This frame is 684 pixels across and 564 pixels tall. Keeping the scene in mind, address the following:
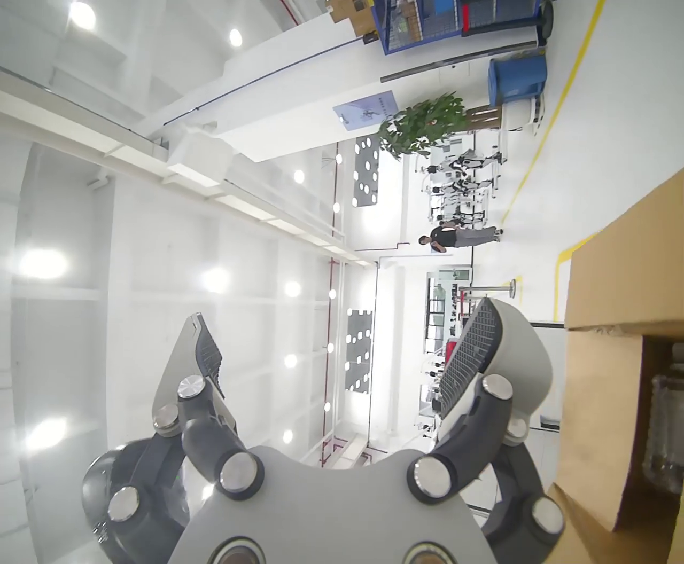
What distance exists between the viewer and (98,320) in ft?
15.967

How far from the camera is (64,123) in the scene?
12.015 feet

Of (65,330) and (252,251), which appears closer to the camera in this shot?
(65,330)

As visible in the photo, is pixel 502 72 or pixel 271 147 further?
pixel 271 147

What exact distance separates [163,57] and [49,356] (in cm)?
641.5

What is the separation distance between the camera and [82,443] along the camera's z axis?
4.734m

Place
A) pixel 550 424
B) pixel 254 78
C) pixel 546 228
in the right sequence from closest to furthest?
pixel 550 424
pixel 546 228
pixel 254 78

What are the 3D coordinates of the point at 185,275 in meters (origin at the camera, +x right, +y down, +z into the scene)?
(-3.395, -0.166, 5.792)

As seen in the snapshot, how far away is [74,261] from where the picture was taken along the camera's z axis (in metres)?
4.823

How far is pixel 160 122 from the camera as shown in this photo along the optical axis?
4.828 metres

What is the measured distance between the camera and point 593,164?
163.9 cm

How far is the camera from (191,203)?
5.830 meters

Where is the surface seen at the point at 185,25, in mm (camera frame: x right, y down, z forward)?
(-3470, -5966, 5464)

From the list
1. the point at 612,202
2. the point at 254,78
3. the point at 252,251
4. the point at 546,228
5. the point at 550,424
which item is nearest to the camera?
the point at 550,424

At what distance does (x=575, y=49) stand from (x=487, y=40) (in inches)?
39.52

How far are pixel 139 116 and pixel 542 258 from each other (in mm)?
7394

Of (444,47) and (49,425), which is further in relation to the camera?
(49,425)

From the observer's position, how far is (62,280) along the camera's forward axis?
4.648 meters

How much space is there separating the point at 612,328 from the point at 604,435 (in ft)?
0.396

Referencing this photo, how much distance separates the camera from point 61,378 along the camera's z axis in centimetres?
453.4

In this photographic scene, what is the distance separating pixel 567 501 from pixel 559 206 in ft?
8.808

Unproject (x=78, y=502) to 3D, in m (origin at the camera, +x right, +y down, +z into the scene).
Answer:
(-5.022, 4.223, 4.625)

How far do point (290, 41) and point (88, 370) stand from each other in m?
6.718
